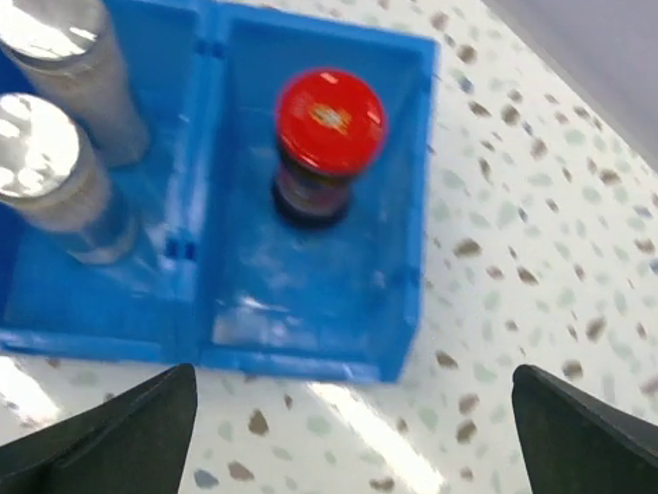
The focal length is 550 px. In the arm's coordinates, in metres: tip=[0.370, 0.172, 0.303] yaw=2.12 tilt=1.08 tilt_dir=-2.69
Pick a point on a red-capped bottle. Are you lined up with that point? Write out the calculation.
Red-capped bottle: pixel (330, 114)
Where the gripper would land if it went straight down: (292, 407)
Offset right in the image ≈ 0.011 m
Offset up in the image ≈ 0.168 m
Image right, in the arm's axes = (cos(yaw), sin(yaw)) = (cos(2.12), sin(2.12)) = (-0.522, 0.853)
Image up, in the arm's axes = (-sin(yaw), cos(yaw)) = (-0.853, -0.522)
Move = offset right × image right + offset up × image up = 0.011 × (-0.522, 0.853) + 0.168 × (-0.853, -0.522) = (-0.149, -0.078) m
Target = tip + move = (0.370, 0.172) + (-0.149, -0.078) = (0.221, 0.094) m
Distance to move = √((-0.149)² + (-0.078)²) = 0.168 m
Lined up (within 0.02 m)? 0.168 ≥ 0.02, so no
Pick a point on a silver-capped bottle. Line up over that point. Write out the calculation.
Silver-capped bottle: pixel (31, 157)
Where the gripper would land if it went straight down: (292, 407)
Offset right in the image ≈ -0.145 m
Offset up in the image ≈ 0.121 m
Image right, in the arm's axes = (cos(yaw), sin(yaw)) = (cos(2.12), sin(2.12)) = (-0.522, 0.853)
Image up, in the arm's axes = (-sin(yaw), cos(yaw)) = (-0.853, -0.522)
Move = offset right × image right + offset up × image up = -0.145 × (-0.522, 0.853) + 0.121 × (-0.853, -0.522) = (-0.028, -0.187) m
Target = tip + move = (0.370, 0.172) + (-0.028, -0.187) = (0.342, -0.015) m
Distance to move = √((-0.028)² + (-0.187)²) = 0.189 m
Lined up to begin with (within 0.02 m)? 0.189 ≥ 0.02, so no
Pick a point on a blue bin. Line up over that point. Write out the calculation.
Blue bin: pixel (226, 288)
Where the gripper would land if it went straight down: (292, 407)
Offset right in the image ≈ -0.054 m
Offset up in the image ≈ 0.093 m
Image right, in the arm's axes = (cos(yaw), sin(yaw)) = (cos(2.12), sin(2.12)) = (-0.522, 0.853)
Image up, in the arm's axes = (-sin(yaw), cos(yaw)) = (-0.853, -0.522)
Move = offset right × image right + offset up × image up = -0.054 × (-0.522, 0.853) + 0.093 × (-0.853, -0.522) = (-0.051, -0.095) m
Target = tip + move = (0.370, 0.172) + (-0.051, -0.095) = (0.319, 0.077) m
Distance to move = √((-0.051)² + (-0.095)²) = 0.108 m
Lined up to begin with (within 0.02 m)? 0.108 ≥ 0.02, so no
